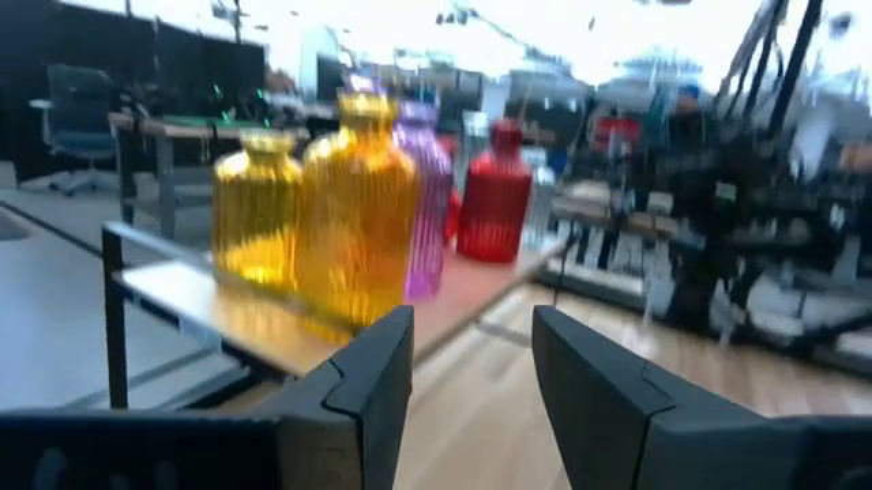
Operator: Determine whether the red vase @ (497, 176) is positioned to the right of the gripper in the frame. True or false?
Robot: True.
Operator: How far must the end effector move forward until its tips are level with the red vase @ (497, 176), in inches?
Robot: 11.0 inches forward.
